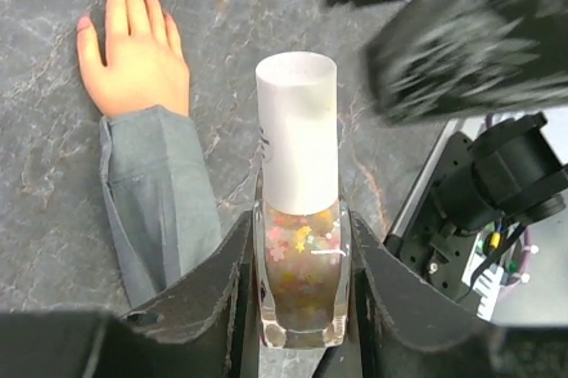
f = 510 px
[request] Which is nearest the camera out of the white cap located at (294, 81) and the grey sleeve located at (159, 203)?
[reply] white cap
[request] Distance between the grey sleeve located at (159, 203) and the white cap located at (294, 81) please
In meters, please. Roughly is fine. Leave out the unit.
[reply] 0.28
